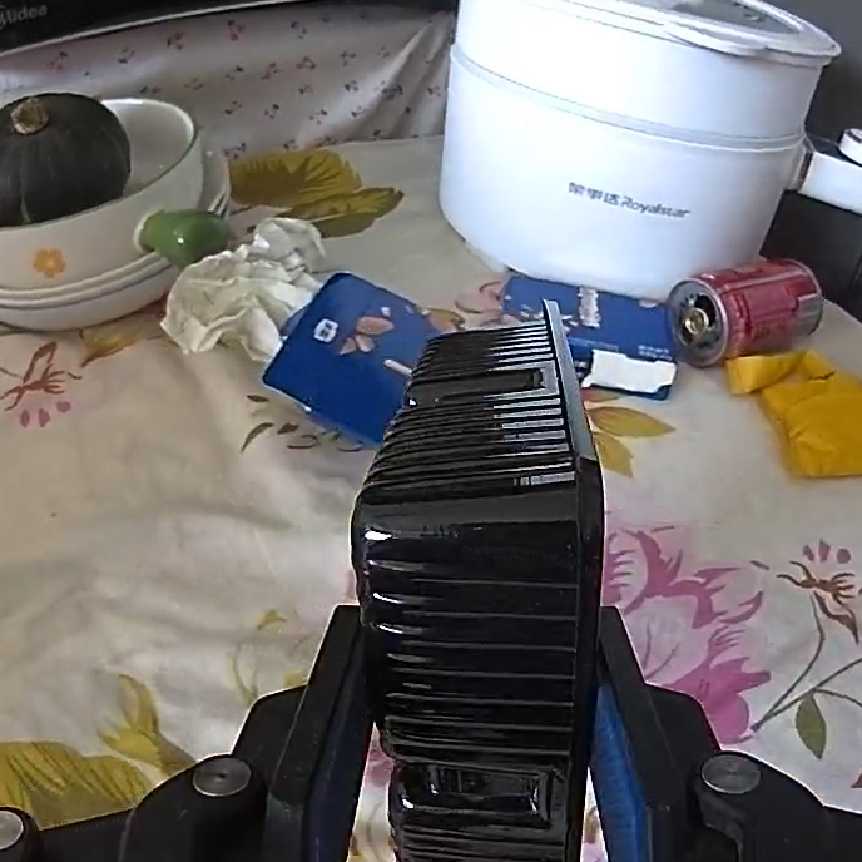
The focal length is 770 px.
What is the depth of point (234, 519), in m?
0.304
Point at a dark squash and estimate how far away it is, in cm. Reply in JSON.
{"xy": [41, 166], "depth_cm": 32.6}
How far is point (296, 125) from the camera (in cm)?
56.7
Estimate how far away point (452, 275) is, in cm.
45.5
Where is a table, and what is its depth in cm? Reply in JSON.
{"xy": [67, 541], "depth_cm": 28.3}
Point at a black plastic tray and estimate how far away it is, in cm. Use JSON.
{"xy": [474, 591], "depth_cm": 9.4}
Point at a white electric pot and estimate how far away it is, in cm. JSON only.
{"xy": [624, 140], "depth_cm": 37.0}
